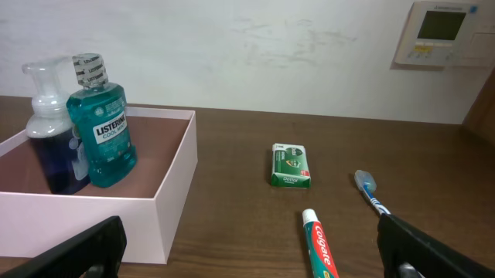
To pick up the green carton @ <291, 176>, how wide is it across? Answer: 5.3 centimetres wide.
